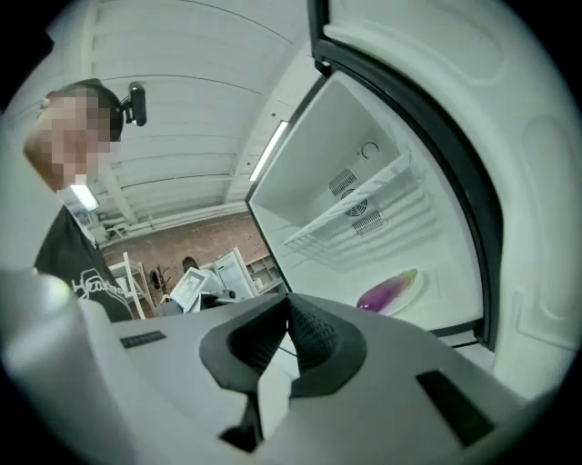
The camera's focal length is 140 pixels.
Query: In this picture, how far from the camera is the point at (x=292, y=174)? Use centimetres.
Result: 35.0 centimetres
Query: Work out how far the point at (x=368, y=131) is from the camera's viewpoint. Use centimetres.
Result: 26.4 centimetres
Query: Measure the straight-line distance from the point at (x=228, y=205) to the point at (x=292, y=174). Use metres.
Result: 2.893 metres
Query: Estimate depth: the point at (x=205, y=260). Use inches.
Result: 98.3 inches
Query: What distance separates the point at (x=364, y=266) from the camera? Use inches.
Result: 16.0 inches
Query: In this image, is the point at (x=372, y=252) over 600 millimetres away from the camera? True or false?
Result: False
